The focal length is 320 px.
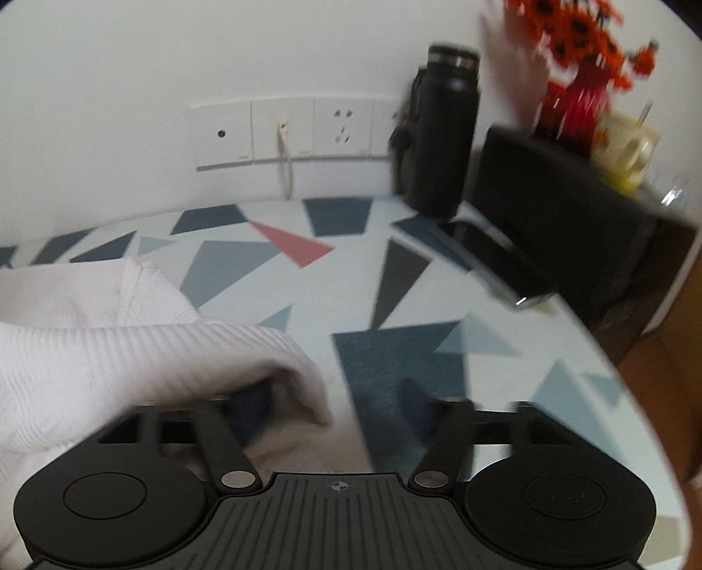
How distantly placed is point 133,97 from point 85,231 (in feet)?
0.780

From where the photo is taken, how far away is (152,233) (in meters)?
0.406

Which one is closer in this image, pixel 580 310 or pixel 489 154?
pixel 580 310

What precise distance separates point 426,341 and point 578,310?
0.216 meters

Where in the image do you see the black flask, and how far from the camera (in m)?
[445, 132], 0.374 m

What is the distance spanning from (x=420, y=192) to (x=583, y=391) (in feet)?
1.085

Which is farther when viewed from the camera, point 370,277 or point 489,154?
point 489,154

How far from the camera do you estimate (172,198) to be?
0.444 metres

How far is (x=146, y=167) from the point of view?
1.319 ft

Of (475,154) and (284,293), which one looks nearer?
(284,293)

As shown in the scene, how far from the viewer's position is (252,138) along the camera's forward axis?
16.38 inches

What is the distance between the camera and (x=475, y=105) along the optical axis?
350 mm

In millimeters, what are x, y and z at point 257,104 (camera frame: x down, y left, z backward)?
(-276, 105, -387)

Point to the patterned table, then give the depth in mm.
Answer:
(395, 351), 259 mm

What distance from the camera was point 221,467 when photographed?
6.1 centimetres

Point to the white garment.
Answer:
[145,355]

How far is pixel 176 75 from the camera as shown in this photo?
33.2 centimetres

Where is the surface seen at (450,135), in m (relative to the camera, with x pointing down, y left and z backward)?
(-0.224, -0.155, -0.377)

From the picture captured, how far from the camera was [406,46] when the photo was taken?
351mm
